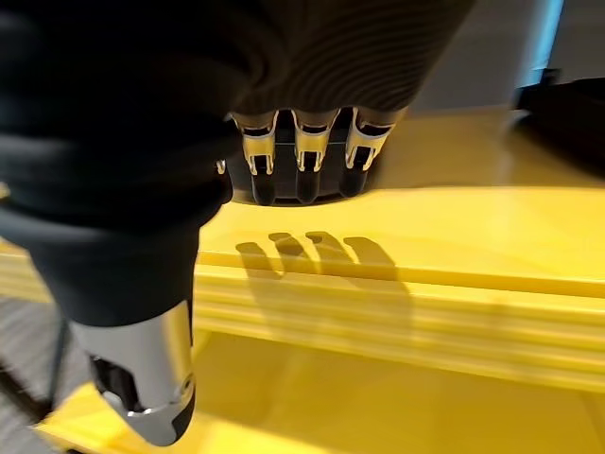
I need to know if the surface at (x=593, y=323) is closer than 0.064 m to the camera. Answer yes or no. no
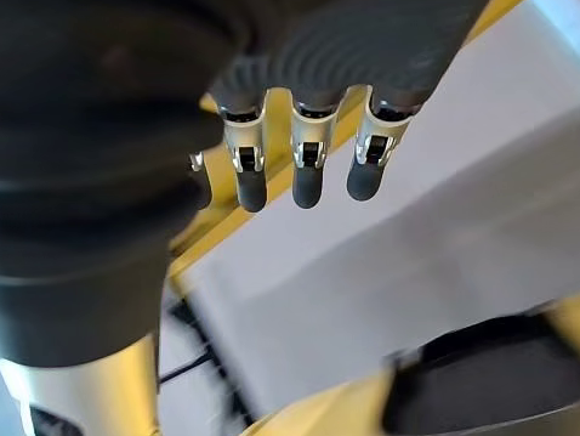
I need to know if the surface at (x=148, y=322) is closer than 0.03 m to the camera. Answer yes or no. no
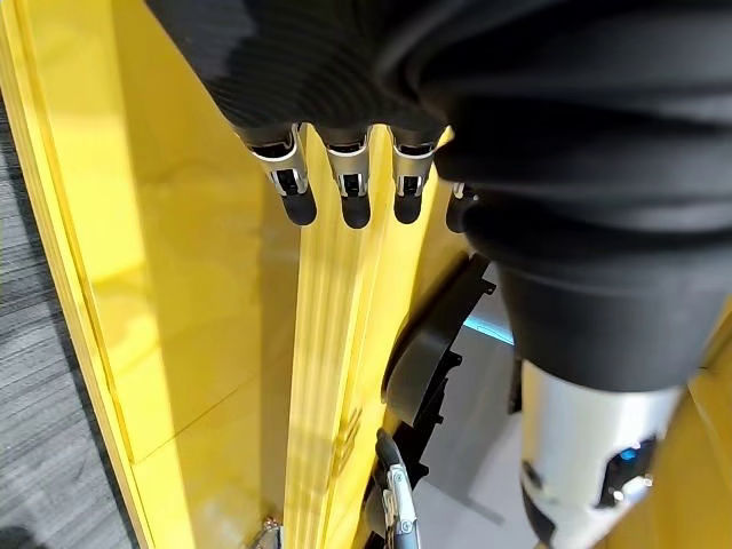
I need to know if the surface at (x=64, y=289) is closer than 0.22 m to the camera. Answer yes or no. no
